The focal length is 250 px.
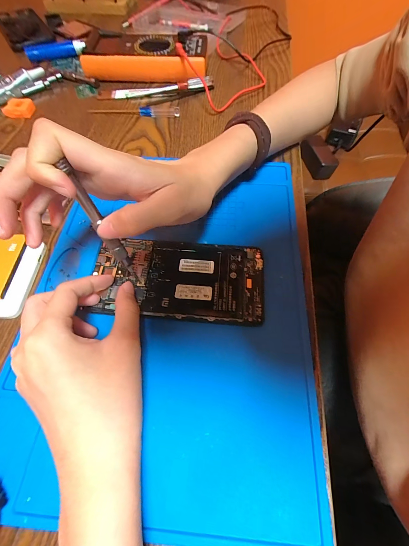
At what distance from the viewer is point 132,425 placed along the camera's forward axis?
0.454 feet

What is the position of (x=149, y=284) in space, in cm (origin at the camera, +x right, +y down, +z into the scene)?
(-4.7, 1.0, 21.3)

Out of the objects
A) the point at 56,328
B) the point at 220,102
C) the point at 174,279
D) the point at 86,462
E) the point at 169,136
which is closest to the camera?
the point at 86,462

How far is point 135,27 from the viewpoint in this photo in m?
0.43

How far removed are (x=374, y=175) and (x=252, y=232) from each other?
0.75 meters

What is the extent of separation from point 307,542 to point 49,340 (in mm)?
185

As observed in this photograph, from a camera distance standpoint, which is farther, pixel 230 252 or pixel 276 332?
pixel 230 252

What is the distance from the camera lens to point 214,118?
334mm

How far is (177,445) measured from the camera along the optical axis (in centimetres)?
16.6

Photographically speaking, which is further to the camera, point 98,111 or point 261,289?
point 98,111

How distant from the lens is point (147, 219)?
0.15 m

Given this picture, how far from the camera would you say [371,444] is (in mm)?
235

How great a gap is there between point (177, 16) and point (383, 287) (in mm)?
578

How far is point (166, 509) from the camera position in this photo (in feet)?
0.49

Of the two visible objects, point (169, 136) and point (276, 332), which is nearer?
point (276, 332)

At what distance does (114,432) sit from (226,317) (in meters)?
0.10

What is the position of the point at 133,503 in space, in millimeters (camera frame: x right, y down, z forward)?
(-34, 112, 121)

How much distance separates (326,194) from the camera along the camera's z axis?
537mm

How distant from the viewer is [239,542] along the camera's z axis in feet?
0.46

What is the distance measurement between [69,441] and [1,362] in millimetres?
108

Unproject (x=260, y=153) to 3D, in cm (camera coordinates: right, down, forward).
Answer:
(5.3, -11.3, 23.5)

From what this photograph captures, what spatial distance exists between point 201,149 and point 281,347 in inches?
7.03

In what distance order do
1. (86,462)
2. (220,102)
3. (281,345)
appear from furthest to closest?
(220,102), (281,345), (86,462)
